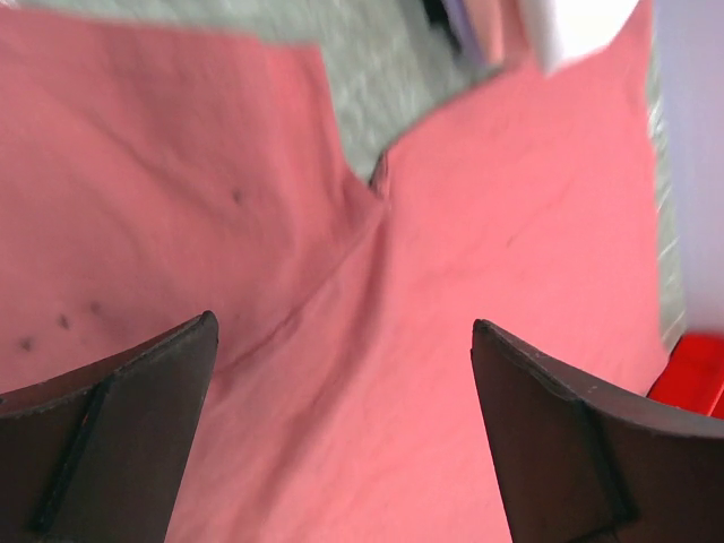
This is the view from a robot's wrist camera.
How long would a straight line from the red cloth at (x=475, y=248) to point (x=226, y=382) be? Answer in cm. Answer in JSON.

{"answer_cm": 20.7}

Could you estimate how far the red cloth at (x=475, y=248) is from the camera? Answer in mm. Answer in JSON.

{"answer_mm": 342}

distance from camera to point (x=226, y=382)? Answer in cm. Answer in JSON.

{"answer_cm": 23.8}

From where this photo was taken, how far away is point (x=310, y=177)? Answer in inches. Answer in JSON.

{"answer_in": 9.6}

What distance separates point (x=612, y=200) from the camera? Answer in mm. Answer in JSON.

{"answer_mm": 463}

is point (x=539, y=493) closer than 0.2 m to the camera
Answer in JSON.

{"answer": true}

